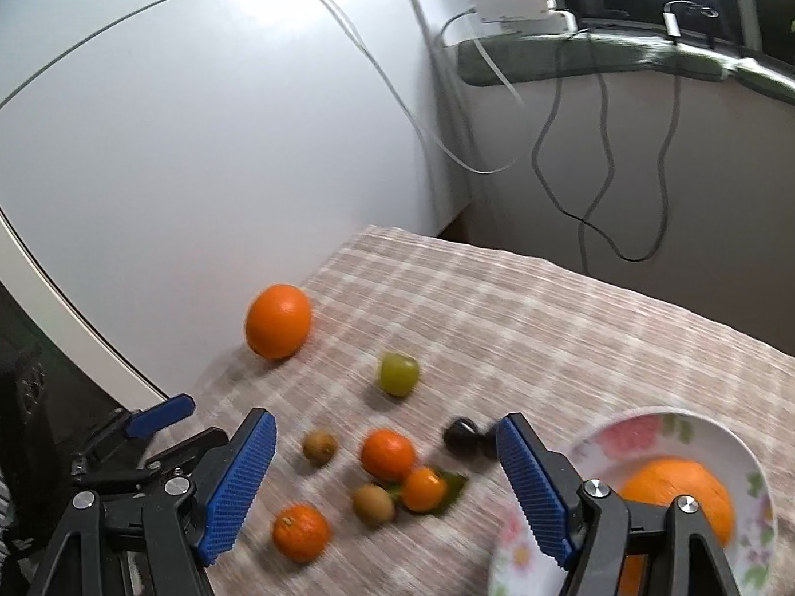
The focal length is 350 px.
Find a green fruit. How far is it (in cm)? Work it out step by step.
Location: (398, 376)
Edge pixels: (394, 396), (403, 354)
Span in the image = sqrt((403 - 394)^2 + (396 - 354)^2) = 43 px
Physical span: about 3.2 cm
Depth = focal length * physical span / span in the image = 350 * 3.2 / 43 = 26.0 cm
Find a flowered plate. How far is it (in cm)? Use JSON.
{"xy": [525, 580], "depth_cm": 13.4}
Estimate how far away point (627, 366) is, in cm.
21.3
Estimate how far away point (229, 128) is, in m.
0.312
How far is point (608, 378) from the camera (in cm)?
21.3
